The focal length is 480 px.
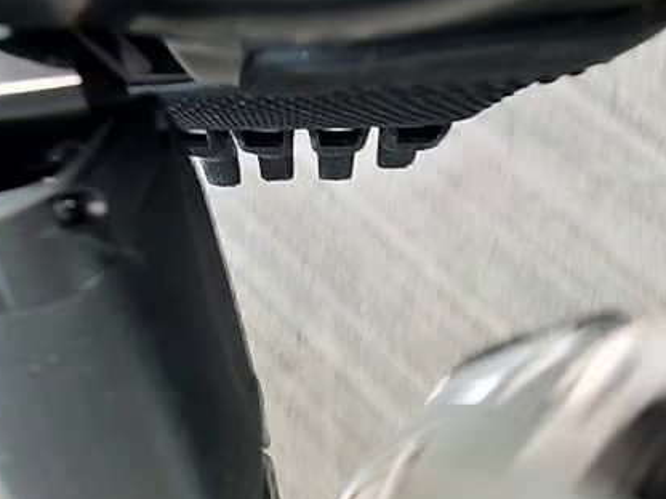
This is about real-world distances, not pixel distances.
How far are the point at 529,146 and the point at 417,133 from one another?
557 millimetres

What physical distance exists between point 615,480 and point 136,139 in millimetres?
235

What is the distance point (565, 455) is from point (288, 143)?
0.671 ft

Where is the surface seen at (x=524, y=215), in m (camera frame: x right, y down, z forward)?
(0.230, -0.040, 0.606)

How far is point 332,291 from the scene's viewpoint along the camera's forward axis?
63.6 centimetres

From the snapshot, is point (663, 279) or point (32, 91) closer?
point (32, 91)

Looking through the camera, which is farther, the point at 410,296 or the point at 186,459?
the point at 410,296

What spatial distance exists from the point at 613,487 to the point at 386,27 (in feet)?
0.736

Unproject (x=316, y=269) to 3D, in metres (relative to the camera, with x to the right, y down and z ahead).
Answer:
(-0.022, 0.027, 0.641)

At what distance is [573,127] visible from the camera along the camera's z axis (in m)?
0.607

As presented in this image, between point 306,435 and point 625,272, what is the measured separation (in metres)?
0.430

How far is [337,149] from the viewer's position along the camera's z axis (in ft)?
0.403

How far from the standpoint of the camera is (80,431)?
0.051 m

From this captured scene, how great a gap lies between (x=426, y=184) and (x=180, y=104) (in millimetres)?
582

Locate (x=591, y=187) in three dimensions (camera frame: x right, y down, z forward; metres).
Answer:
(0.302, -0.071, 0.597)

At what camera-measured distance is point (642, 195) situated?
1.928ft

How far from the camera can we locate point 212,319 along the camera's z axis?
0.203 ft

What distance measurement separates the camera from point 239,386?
6.7 cm

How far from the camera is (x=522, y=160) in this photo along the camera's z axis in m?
0.612

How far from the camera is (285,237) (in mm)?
652

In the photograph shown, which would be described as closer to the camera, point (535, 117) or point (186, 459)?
point (186, 459)
